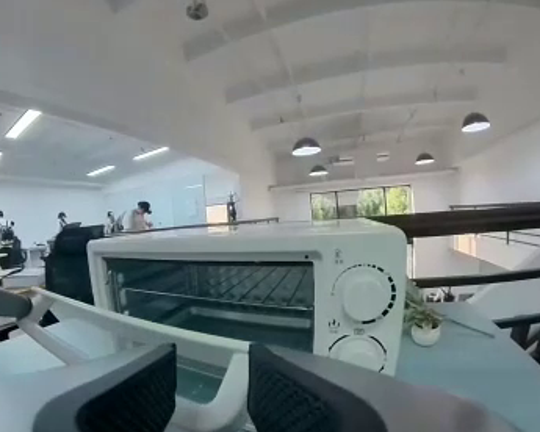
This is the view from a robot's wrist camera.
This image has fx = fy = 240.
How far from the camera would you say the point at (x=376, y=157) is? Give it in centimeters. 579.2 centimeters.
Tell me if the point at (x=277, y=414) is nearer to the camera than 4.4 centimeters. (Y/N) N.
How far from the camera would you say the point at (x=399, y=163) is? Give it in centimeters. 562.8 centimeters.
how far apart the point at (x=22, y=321) and the point at (x=399, y=163)
Give it in centimeters. 662.2 centimeters.
So how far away from us is the point at (x=136, y=274) in this picture? Give it in centimeters. 35.4 centimeters.
What's the z-distance of the point at (x=288, y=428) from the camera? Give it in centimeters. 7.2 centimeters.
Need to know if the point at (x=234, y=212) is further from the camera than the point at (x=22, y=321). (Y/N) Y.
